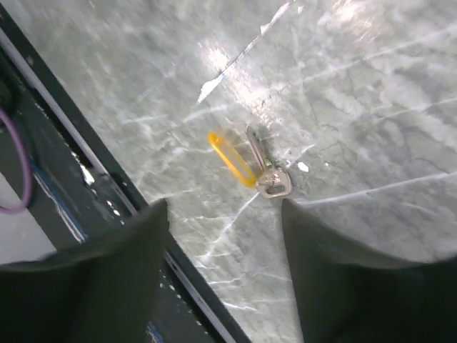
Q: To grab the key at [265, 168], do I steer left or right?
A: right
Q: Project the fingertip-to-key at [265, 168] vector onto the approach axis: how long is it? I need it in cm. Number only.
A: 4.8
